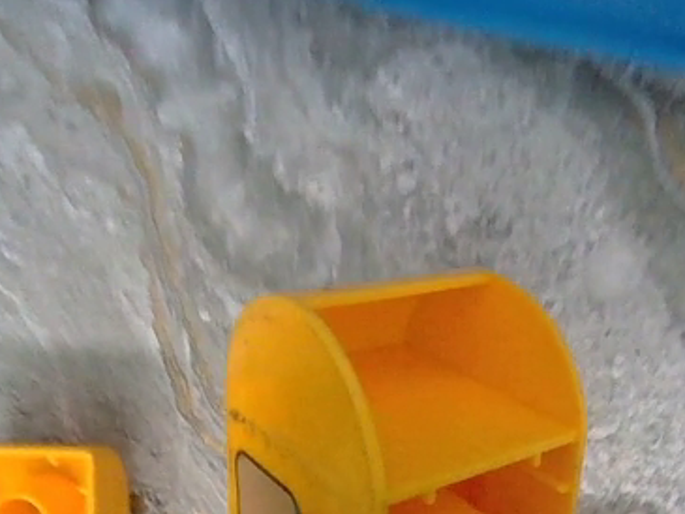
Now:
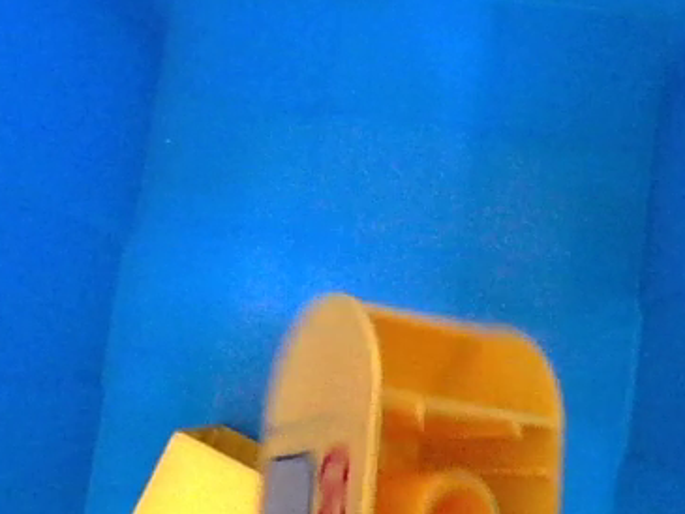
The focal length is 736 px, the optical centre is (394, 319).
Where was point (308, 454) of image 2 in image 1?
moved
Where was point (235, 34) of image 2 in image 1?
out of view
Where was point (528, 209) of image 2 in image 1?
out of view
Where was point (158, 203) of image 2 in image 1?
out of view
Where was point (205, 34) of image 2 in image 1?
out of view
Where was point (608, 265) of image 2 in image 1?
out of view
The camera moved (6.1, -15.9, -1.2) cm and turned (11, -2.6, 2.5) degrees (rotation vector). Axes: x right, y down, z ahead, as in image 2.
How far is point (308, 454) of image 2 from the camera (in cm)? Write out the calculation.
Match in image 1: it moved, so can't triangulate
Estimated depth: about 10.6 cm
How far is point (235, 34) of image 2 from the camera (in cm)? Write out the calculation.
Match in image 1: out of view, so can't triangulate
Estimated depth: about 18.2 cm
